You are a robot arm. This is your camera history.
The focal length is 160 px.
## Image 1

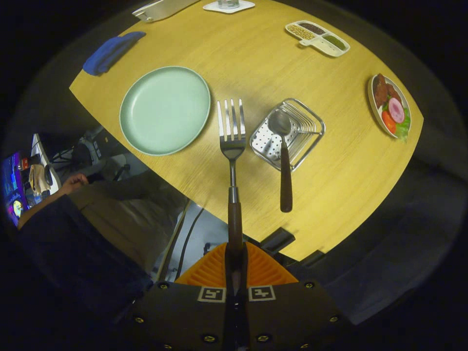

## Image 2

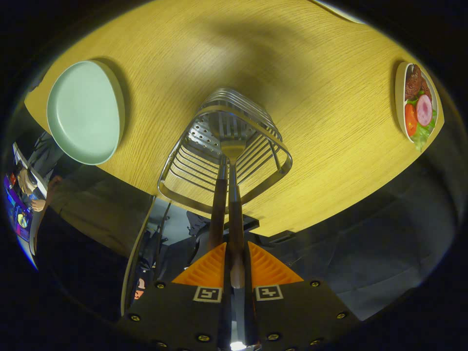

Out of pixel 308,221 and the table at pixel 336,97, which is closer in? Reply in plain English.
The table at pixel 336,97 is closer to the camera.
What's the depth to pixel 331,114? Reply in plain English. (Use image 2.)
0.172 m, roughly.
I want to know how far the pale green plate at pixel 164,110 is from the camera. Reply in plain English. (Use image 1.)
0.283 m.
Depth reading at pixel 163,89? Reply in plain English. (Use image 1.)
Depth: 0.266 m.
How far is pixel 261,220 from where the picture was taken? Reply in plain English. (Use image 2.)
I'd estimate 0.386 m.
